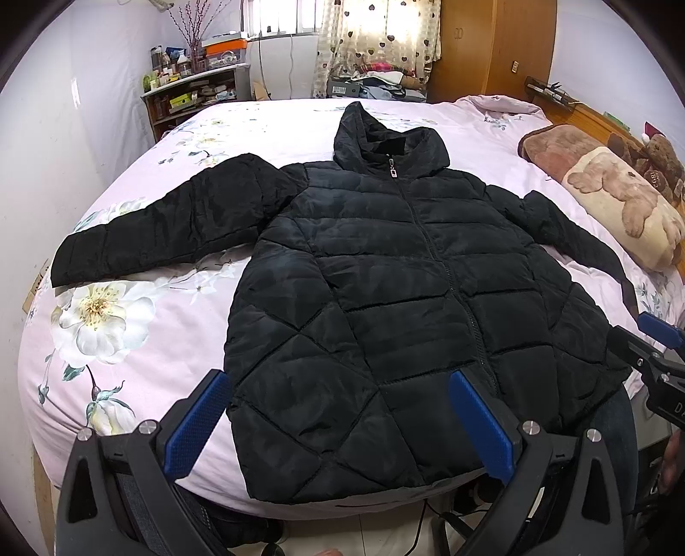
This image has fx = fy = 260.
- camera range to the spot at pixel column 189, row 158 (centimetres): 51
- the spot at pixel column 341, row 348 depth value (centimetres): 21
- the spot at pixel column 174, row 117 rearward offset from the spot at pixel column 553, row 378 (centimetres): 106
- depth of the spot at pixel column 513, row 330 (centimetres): 23
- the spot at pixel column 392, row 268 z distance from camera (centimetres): 28
